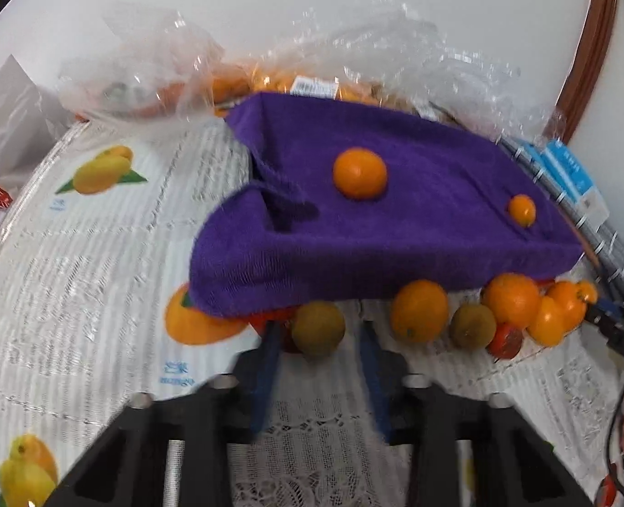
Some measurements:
the surface at 487,234 depth beyond the surface at 311,210 = 2.9cm.
the surface at 301,122 depth beyond the surface at 316,197 = 5.6cm.
the surface at 148,85 depth beyond the surface at 375,247 = 8.0cm.
the surface at 364,152 depth beyond the brown-green fruit near 319,328 = 7.5cm.
the surface at 316,197–the brown-green fruit near 319,328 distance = 10.5cm.
